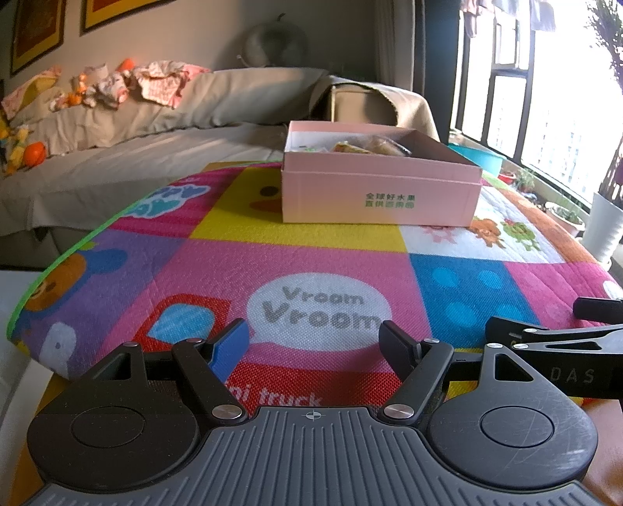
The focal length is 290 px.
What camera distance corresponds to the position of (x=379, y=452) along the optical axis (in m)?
0.05

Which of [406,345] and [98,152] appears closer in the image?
[406,345]

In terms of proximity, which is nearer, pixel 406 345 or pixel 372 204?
pixel 406 345

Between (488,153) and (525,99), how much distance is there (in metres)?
1.70

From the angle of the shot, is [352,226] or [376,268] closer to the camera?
[376,268]

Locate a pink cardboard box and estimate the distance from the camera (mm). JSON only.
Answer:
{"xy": [379, 190], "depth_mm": 251}

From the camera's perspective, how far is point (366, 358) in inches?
5.69

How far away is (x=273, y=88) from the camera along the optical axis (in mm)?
1095

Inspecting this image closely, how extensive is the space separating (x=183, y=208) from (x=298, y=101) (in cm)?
104.5

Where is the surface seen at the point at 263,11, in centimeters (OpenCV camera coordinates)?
(-25.2, -124.2, 105.4)

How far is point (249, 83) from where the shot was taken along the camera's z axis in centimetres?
108.6

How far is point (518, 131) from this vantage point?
215.6 centimetres

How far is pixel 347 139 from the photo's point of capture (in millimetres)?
390

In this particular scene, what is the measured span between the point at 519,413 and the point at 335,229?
223 mm

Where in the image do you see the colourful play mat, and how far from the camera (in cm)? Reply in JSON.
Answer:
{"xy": [311, 252], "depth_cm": 23.0}

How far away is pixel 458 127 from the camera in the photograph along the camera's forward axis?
3.25 m

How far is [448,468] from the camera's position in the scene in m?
0.04

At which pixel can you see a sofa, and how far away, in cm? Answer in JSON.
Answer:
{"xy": [155, 121], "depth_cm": 111.3}

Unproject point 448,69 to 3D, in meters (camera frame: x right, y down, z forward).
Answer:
(0.577, -0.806, 0.951)

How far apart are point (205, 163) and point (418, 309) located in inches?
27.89
